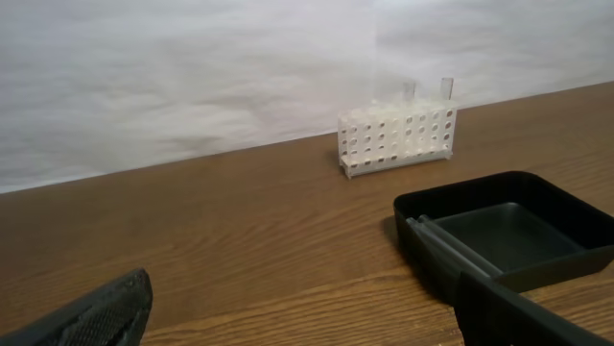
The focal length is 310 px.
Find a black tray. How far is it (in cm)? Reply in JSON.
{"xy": [508, 230], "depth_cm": 35.1}
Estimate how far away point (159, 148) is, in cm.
60.1
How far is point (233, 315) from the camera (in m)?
0.295
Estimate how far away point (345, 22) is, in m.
0.566
